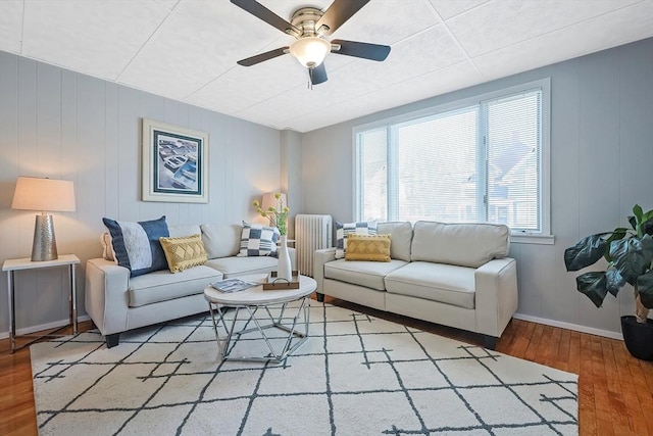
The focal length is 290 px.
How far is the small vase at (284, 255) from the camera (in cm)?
232.2
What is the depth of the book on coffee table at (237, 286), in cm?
220.3
